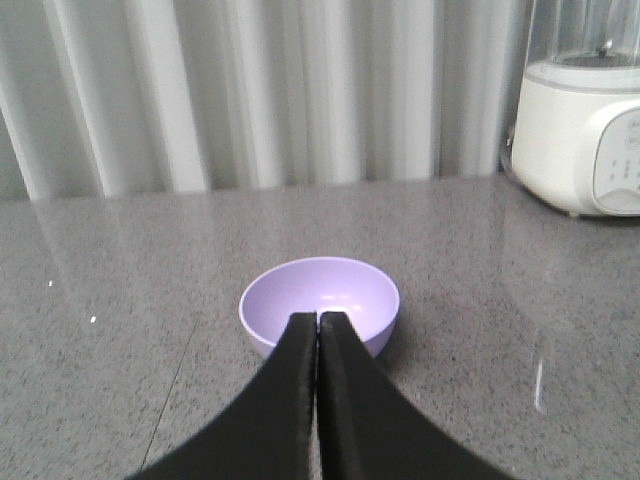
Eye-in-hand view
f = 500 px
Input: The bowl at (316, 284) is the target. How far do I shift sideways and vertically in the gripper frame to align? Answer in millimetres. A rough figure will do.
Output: Right: 1 millimeter / down: 152 millimeters.
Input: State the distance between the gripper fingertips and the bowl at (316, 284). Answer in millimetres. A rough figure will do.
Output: 351 millimeters.
